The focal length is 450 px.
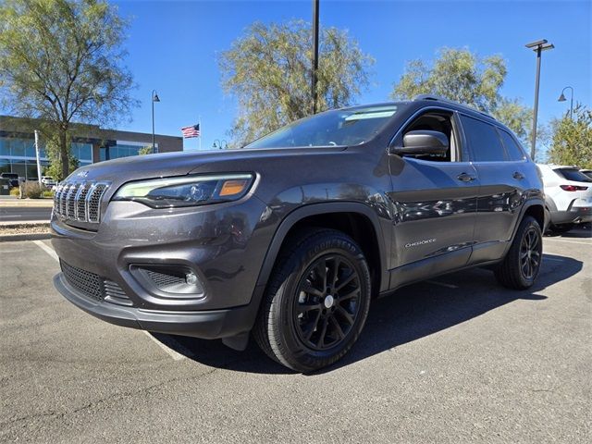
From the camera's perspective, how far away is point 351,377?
271 cm

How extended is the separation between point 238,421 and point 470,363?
159 cm

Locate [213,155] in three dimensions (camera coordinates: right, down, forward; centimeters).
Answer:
(-47, -38, 255)

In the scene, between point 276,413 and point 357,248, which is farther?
point 357,248

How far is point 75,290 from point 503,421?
2.52m

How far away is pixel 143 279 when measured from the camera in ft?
7.63

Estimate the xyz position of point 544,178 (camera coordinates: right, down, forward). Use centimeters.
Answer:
(554, -96, 1001)

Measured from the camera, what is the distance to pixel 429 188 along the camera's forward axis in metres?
3.39

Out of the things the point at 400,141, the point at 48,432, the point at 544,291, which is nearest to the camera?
the point at 48,432

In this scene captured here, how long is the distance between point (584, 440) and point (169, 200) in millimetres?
2312

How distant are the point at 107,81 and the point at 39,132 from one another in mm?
2874

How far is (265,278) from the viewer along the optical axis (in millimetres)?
2430

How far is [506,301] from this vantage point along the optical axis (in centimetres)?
445

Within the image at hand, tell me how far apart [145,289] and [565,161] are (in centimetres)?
2588

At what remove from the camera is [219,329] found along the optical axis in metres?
2.34

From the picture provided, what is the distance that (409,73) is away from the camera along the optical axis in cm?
2444

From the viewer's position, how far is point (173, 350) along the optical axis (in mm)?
3102

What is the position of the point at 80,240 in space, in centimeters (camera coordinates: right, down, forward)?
(-121, 11, 252)

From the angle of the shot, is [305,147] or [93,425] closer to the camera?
[93,425]

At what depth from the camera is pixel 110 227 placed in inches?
92.5

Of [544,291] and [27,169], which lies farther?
[27,169]

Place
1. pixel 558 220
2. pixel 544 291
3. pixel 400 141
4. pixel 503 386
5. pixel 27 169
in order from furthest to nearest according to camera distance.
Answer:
pixel 27 169, pixel 558 220, pixel 544 291, pixel 400 141, pixel 503 386

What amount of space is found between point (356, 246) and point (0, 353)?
2.48 meters
